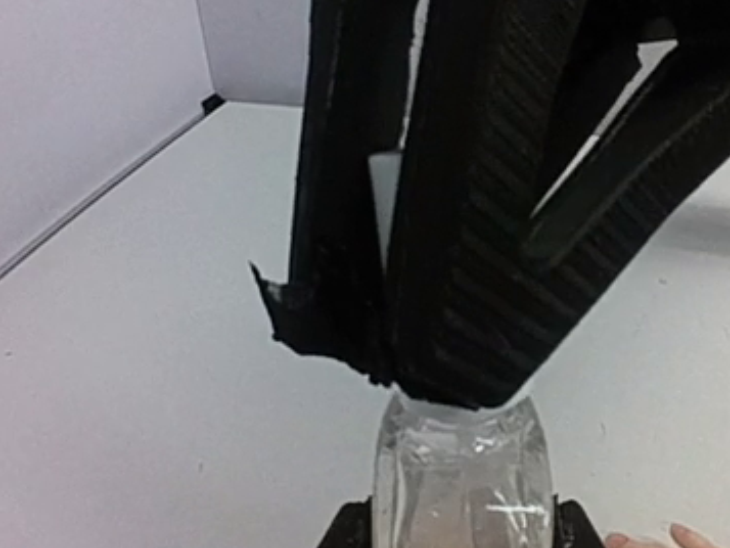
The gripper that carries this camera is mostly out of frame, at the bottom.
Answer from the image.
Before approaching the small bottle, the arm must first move 0.1 centimetres to the left and 2.1 centimetres up.
